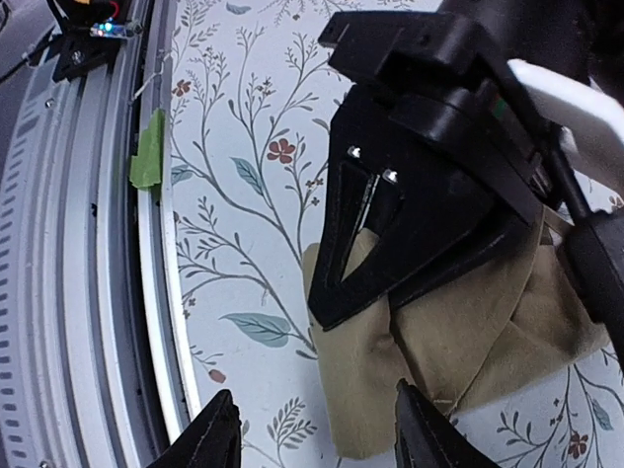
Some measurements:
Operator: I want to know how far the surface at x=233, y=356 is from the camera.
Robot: 0.149 meters.
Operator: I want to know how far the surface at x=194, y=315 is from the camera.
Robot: 0.156 meters.
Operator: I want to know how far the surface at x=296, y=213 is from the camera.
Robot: 0.168 meters.
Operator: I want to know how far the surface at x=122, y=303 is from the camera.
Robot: 0.171 meters.
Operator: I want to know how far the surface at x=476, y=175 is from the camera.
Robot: 0.075 meters.
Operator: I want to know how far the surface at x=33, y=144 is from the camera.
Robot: 0.203 meters.
